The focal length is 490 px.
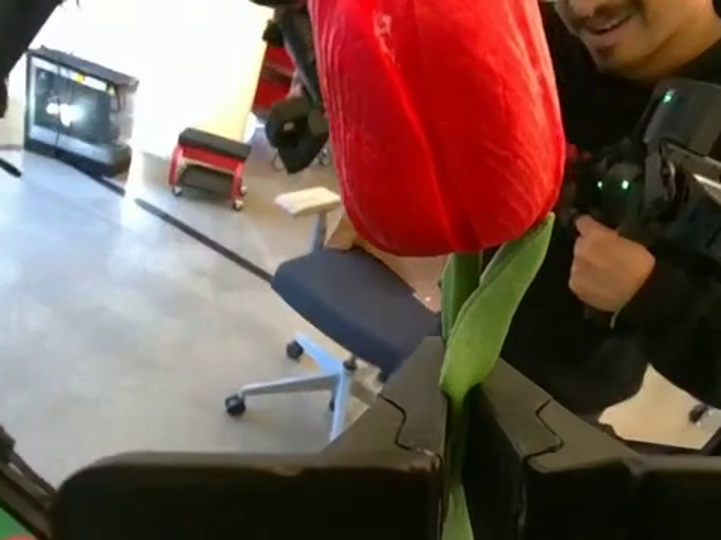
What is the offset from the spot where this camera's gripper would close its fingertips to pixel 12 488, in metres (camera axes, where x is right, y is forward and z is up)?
(-0.293, 0.297, -0.152)

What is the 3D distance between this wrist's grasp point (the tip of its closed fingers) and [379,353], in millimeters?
1215

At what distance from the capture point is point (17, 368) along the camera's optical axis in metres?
1.551

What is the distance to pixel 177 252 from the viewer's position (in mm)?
2462

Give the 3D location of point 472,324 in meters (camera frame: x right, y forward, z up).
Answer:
(0.019, 0.079, -0.009)

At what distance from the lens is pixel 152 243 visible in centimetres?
245.9

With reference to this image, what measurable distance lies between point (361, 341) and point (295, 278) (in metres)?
0.276

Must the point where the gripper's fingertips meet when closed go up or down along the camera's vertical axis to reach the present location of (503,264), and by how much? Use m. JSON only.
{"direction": "up", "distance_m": 0.021}

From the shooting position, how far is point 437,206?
0.075m

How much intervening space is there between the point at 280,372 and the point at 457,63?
190.1cm

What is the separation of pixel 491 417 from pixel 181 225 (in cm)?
283.1

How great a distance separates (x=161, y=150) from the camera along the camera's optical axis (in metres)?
3.353

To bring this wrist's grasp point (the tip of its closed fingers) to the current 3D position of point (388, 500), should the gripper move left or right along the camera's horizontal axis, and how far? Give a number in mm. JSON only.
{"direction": "left", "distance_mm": 18}

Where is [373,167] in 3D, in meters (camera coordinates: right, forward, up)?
(0.002, 0.076, 0.016)

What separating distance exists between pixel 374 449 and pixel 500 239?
38mm

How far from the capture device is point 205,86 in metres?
3.230

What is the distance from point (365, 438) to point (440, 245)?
3.2 cm

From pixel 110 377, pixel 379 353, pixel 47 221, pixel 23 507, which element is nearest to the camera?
pixel 23 507

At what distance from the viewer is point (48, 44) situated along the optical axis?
9.763 ft

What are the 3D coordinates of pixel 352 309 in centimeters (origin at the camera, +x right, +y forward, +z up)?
(-2.0, 137.5, -11.2)

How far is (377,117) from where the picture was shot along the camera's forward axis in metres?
0.073

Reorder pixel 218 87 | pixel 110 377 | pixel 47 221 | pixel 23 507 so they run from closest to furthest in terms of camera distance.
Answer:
pixel 23 507 → pixel 110 377 → pixel 47 221 → pixel 218 87

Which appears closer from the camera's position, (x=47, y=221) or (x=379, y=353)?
(x=379, y=353)

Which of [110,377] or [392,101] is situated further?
[110,377]

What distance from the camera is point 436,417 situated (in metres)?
0.068

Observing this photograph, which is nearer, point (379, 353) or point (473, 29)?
point (473, 29)
